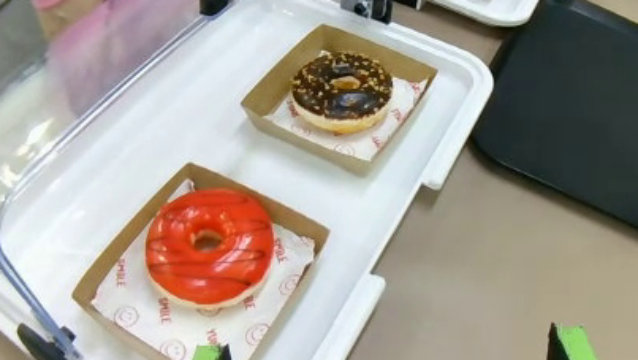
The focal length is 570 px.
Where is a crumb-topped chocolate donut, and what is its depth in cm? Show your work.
Position in the image: (339, 89)
Endpoints: (292, 92), (391, 92)
Apparent span = 391 - 292 = 99 px
True span ~ 9.2 cm
Distance from the camera = focal length * true span / apparent span = 570 * 9.2 / 99 = 53.0 cm
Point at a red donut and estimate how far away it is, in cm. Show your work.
Position in the image: (209, 246)
Endpoints: (146, 248), (273, 248)
Apparent span = 273 - 146 = 127 px
True span ~ 9.2 cm
Distance from the camera = focal length * true span / apparent span = 570 * 9.2 / 127 = 41.3 cm
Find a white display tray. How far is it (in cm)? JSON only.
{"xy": [178, 116], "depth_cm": 52.2}
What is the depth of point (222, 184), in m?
0.444
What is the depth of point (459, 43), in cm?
63.0
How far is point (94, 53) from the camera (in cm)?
28.2
